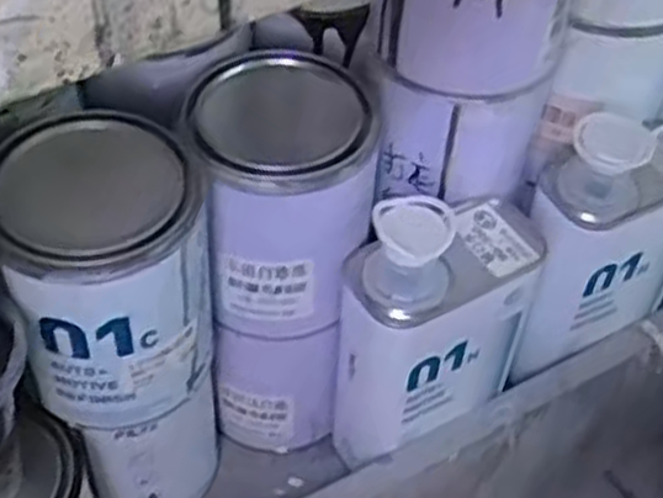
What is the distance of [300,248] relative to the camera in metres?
0.530

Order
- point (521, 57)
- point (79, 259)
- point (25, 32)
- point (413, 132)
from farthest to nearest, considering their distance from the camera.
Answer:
1. point (413, 132)
2. point (521, 57)
3. point (79, 259)
4. point (25, 32)

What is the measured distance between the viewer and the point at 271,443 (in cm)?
64.9

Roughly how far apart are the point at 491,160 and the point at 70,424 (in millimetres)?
273

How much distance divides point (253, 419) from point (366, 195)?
197mm

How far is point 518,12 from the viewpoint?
0.460 meters

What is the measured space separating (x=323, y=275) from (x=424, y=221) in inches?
2.95

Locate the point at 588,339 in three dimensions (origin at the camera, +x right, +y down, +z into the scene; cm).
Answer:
(17.4, 6.2, 65.5)

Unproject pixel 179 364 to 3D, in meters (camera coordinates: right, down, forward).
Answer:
(-0.079, 0.060, 0.498)

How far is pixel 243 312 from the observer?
546 millimetres

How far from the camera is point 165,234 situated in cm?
42.9

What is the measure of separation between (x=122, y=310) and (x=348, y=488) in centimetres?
22.0

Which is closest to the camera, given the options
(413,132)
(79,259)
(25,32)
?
(25,32)

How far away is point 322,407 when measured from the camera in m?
0.649

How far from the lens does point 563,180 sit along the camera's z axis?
0.563m

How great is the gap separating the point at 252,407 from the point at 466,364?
0.483 feet

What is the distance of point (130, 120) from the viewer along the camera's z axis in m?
0.471

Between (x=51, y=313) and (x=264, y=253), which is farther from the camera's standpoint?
(x=264, y=253)

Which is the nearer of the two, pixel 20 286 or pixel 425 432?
pixel 20 286

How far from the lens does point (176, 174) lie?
0.444 m

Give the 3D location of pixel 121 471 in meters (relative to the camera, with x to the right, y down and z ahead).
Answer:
(-0.124, 0.131, 0.558)

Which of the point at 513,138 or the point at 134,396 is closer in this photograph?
the point at 134,396

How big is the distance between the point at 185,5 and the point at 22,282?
20.2cm
